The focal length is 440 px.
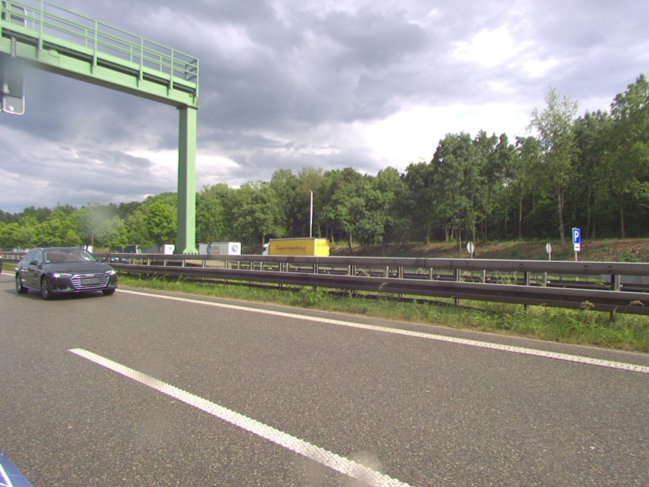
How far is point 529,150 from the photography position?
145 ft

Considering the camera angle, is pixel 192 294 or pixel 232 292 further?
pixel 192 294

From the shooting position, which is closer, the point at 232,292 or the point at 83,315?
the point at 83,315

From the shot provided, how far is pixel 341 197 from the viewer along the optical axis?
73.4 m

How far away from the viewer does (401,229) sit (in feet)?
195

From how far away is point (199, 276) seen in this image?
14198 millimetres

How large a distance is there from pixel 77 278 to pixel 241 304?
17.6 feet

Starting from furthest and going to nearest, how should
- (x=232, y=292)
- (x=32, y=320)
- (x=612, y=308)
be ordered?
(x=232, y=292) > (x=32, y=320) > (x=612, y=308)

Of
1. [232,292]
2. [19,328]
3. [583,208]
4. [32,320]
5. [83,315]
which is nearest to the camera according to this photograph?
[19,328]

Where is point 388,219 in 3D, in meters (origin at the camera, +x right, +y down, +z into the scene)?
(8.83, -3.13, 60.01)

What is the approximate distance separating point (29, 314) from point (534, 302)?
10.5 m

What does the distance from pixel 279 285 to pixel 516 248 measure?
46311 millimetres

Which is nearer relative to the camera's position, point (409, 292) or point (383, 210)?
point (409, 292)

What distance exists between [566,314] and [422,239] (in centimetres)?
6287

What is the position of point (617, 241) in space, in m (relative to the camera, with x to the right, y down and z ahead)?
(29.58, -0.21, 43.12)

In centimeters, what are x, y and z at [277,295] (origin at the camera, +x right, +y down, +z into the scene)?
(-116, 126, 1109)

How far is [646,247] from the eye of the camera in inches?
1501

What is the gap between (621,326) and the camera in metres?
6.47

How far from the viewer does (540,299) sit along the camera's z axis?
6984 millimetres

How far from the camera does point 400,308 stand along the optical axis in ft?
28.1

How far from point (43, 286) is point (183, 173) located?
636 cm

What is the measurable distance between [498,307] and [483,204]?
169 ft

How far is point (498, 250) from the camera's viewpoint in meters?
54.4
